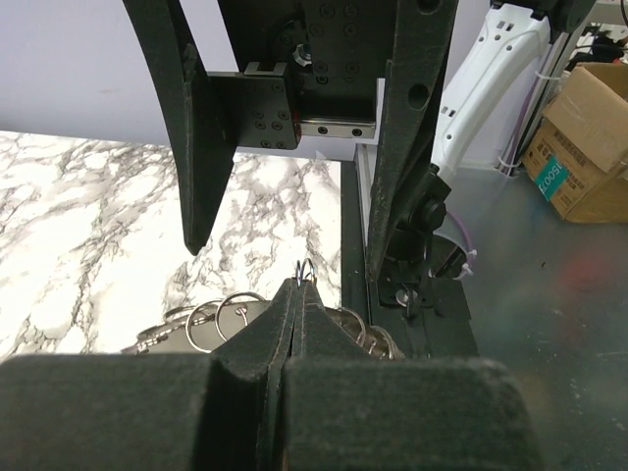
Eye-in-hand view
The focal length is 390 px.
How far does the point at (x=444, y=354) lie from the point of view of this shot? 435 mm
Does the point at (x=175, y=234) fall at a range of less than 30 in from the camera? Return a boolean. true
